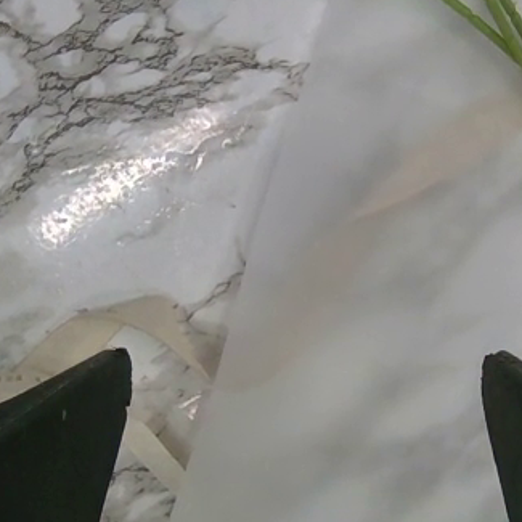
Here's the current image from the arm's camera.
### How far ahead, along the approach direction, is the white wrapping sheet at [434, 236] from the gripper fingers, in mm? Return JSON.
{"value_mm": 148}

### The white wrapping sheet, left or right of the fingertips, and how much, in mm? Return JSON. Count right as positive.
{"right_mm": 61}

